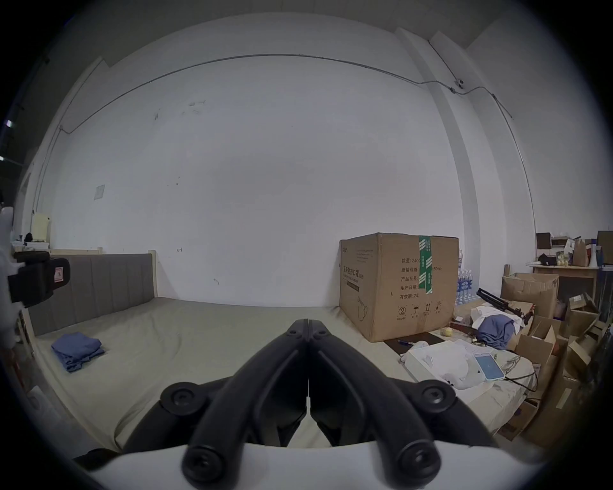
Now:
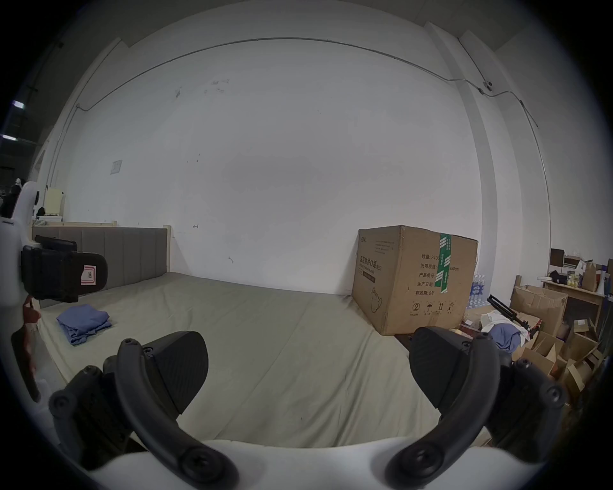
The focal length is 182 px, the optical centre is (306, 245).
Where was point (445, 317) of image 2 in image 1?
[434, 317]
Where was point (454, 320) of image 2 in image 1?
[443, 318]
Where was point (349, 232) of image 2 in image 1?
[330, 244]
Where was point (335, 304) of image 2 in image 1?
[323, 316]
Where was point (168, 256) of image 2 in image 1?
[155, 281]
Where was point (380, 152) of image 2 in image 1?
[354, 162]
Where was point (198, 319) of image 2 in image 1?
[187, 341]
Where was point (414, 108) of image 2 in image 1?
[386, 115]
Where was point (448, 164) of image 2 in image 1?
[423, 166]
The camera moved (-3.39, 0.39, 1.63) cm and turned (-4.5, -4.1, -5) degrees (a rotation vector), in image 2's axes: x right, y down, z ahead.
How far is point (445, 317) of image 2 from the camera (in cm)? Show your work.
Match in image 1: (434, 317)
Lens distortion: too large to triangulate
Estimated depth ≈ 71.4 cm
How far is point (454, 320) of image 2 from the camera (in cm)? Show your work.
Match in image 1: (443, 318)
Lens distortion: too large to triangulate
Estimated depth ≈ 71.8 cm
